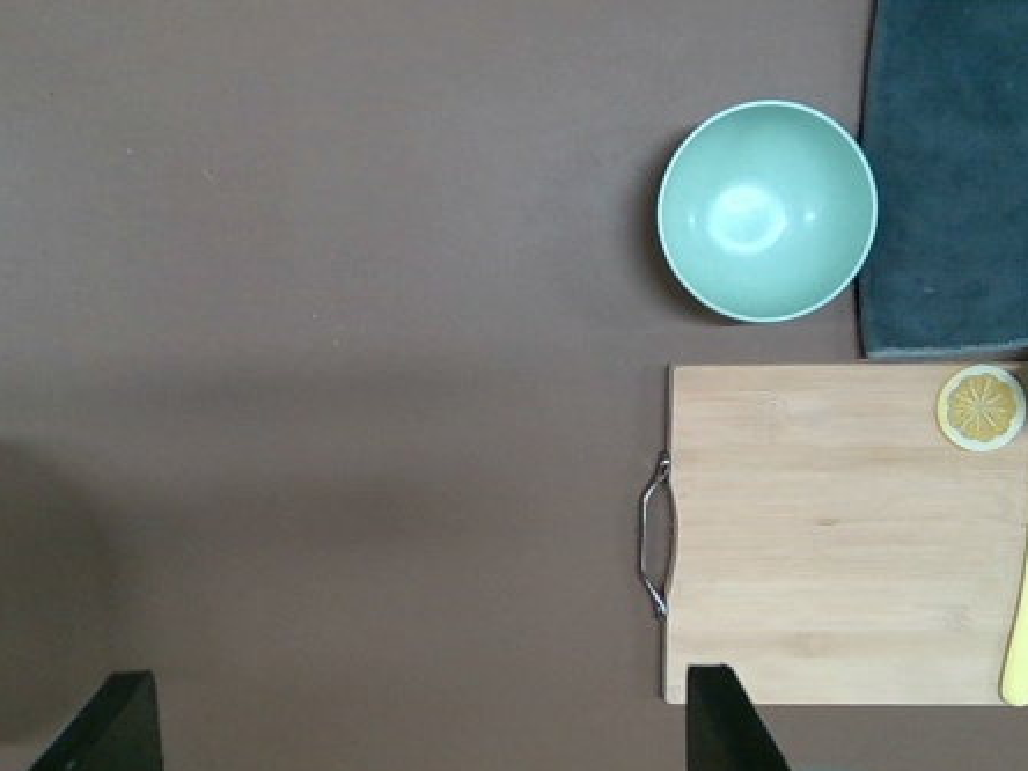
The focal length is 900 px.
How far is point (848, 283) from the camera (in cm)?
59.9
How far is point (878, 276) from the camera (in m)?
0.592
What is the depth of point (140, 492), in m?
0.619
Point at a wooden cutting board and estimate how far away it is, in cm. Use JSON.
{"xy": [846, 547], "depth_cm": 60.3}
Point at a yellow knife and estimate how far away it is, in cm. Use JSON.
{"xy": [1022, 663], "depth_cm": 60.7}
